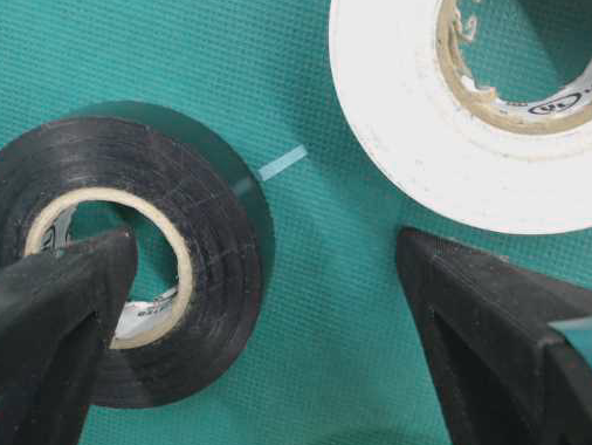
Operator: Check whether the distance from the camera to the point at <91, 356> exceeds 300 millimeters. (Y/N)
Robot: N
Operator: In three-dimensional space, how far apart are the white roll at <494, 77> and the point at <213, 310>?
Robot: I'd say 77 millimeters.
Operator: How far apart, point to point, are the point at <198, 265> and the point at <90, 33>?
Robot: Around 58 millimeters, point to point.
